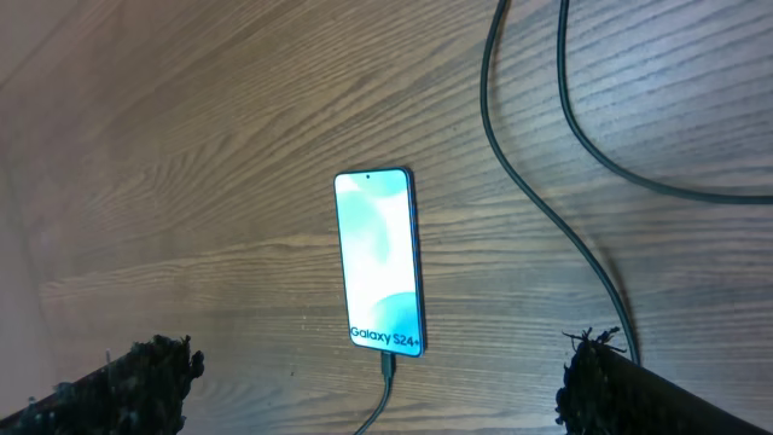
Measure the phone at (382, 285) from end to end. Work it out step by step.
Physical size ≈ 15.7 cm
Edges: (372, 171), (389, 351)
Apparent size = √((389 − 372)² + (351 − 171)²) = 181 px
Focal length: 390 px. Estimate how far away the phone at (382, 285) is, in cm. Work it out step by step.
Distance = focal length × physical size / apparent size = 390 × 15.7 / 181 = 33.8 cm
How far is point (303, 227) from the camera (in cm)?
38.4
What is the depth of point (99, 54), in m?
0.539
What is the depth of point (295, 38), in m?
0.358
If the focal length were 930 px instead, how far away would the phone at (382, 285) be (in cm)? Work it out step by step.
Distance = focal length × physical size / apparent size = 930 × 15.7 / 181 = 80.7 cm
